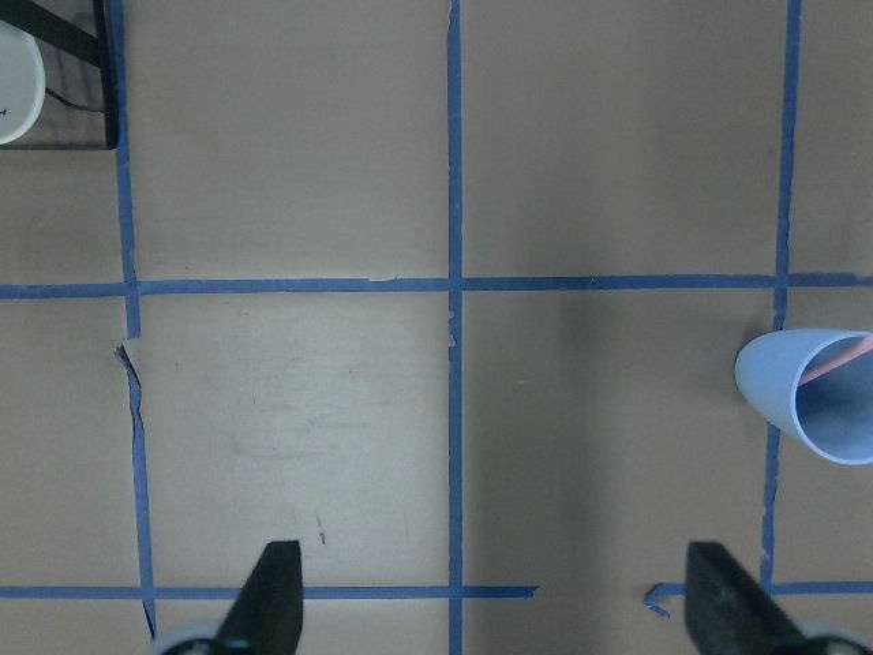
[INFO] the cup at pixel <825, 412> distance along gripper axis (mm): 284
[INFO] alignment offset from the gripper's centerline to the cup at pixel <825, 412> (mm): right 261, down 32
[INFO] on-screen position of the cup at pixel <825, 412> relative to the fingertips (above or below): above
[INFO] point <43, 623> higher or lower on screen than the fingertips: lower
